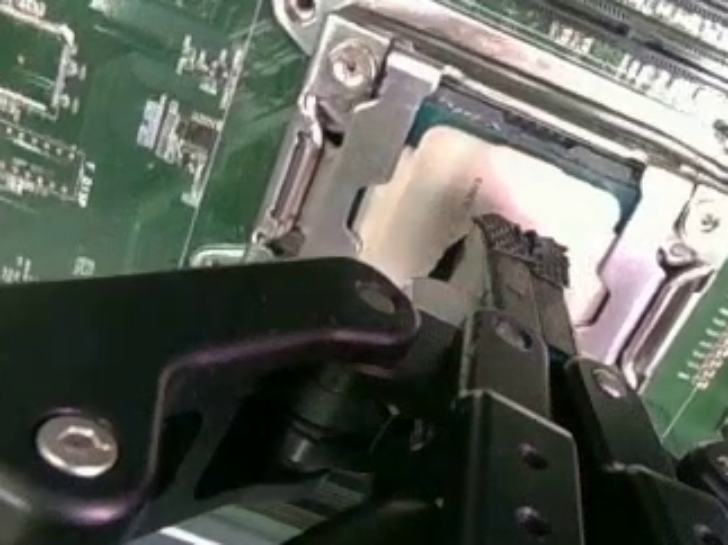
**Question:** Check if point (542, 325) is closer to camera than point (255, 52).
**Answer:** yes

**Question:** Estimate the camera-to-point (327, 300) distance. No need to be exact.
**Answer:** Around 0.10 m.

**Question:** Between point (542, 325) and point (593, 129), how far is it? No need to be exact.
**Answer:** Approximately 0.04 m.

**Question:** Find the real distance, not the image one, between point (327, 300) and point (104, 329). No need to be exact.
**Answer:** Around 0.03 m.

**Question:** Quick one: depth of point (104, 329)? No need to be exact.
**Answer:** 0.08 m, roughly.

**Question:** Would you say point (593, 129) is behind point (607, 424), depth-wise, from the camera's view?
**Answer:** yes

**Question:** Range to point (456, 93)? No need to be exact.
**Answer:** The depth is 0.16 m.

